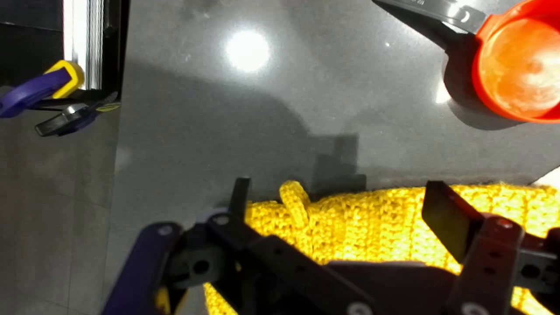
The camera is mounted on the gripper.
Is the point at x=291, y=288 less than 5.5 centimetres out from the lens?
Nope.
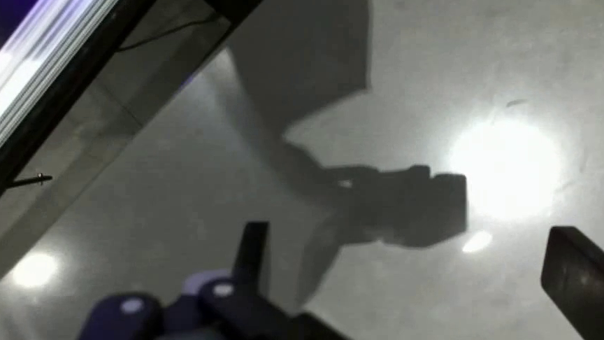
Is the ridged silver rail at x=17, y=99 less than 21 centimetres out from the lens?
Nope.
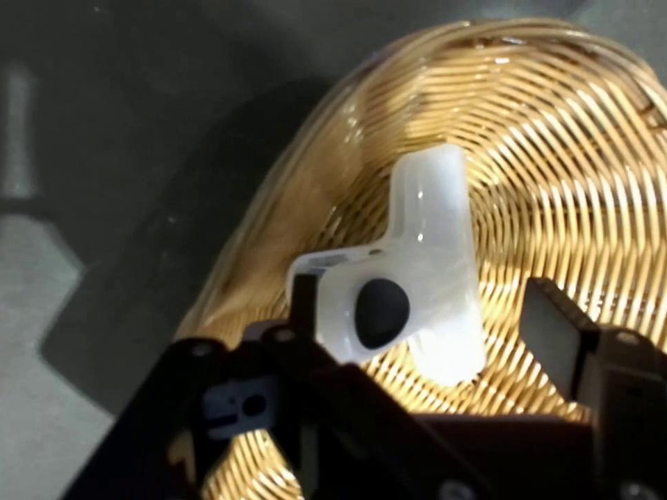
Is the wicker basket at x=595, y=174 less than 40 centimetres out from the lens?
Yep.
